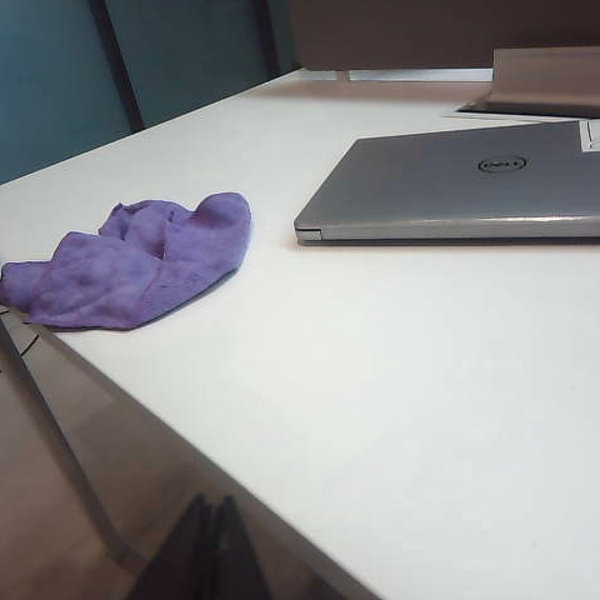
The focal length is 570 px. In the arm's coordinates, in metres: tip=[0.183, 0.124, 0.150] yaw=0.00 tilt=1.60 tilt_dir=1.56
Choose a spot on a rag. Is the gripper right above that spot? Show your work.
Rag: pixel (133, 263)
Where the gripper would land: below the picture
Gap right in the picture ≈ -0.133 m
Gap up in the picture ≈ 0.367 m
Picture right, in the arm's axes = (cos(yaw), sin(yaw)) = (cos(0.00), sin(0.00)) = (1.000, 0.000)
Picture up, in the arm's axes = (-sin(yaw), cos(yaw)) = (0.000, 1.000)
Move = gap right · picture right + gap up · picture up = -0.133 · (1.000, 0.000) + 0.367 · (0.000, 1.000) = (-0.133, 0.367) m
Goal = tip + move = (0.183, 0.124) + (-0.133, 0.367) = (0.050, 0.491) m
Distance to move = √((-0.133)² + 0.367²) = 0.390 m
Lined up (within 0.02 m)? 0.390 ≥ 0.02, so no
